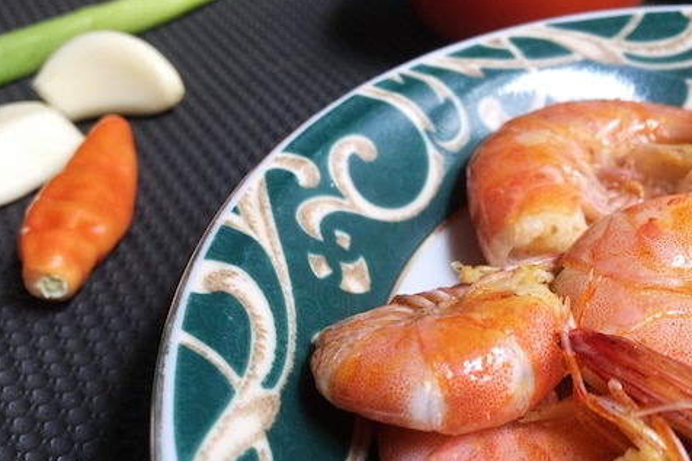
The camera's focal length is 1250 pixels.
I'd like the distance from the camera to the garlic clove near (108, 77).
11.2 in.
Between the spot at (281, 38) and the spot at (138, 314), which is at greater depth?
The spot at (281, 38).
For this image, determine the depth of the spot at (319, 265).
8.5 in.
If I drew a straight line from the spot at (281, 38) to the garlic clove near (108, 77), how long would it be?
2.0 in.
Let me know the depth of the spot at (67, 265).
9.3 in.
